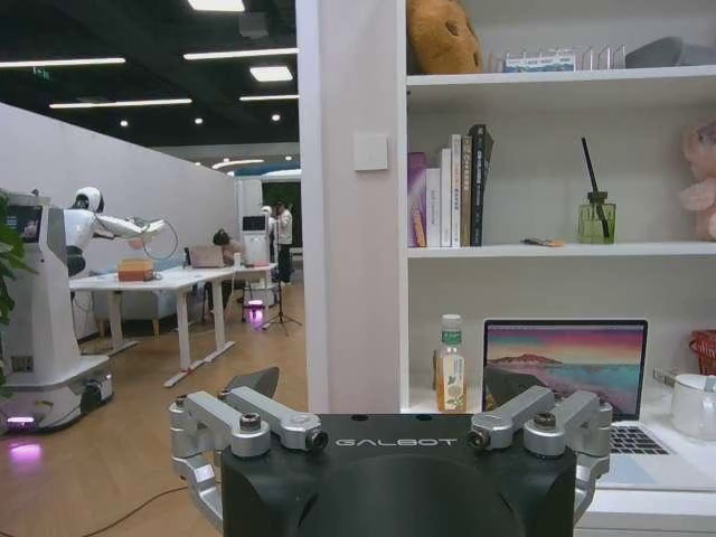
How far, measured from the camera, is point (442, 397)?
93.3cm

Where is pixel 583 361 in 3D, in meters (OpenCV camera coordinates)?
(0.422, 0.165, 0.832)

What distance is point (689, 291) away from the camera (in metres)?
1.12

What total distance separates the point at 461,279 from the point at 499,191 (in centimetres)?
24.2

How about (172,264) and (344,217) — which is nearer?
(344,217)

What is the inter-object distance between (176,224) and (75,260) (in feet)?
9.94

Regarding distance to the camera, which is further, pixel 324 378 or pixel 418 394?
pixel 324 378

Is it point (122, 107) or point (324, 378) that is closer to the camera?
point (324, 378)

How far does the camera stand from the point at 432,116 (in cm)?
109.8

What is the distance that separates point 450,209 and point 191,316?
4590 mm

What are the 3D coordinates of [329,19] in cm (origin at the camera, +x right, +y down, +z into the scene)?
(-7.9, -64.4, 110.3)

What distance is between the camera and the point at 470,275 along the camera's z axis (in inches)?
45.11

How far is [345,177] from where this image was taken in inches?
45.06

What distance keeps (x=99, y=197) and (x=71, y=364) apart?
1.12 m

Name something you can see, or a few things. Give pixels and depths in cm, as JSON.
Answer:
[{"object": "open silver laptop", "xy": [564, 367], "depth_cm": 83.7}]

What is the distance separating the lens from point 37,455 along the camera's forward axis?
7.282ft

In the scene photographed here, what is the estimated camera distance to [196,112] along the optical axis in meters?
6.38

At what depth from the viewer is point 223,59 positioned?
6.22 metres
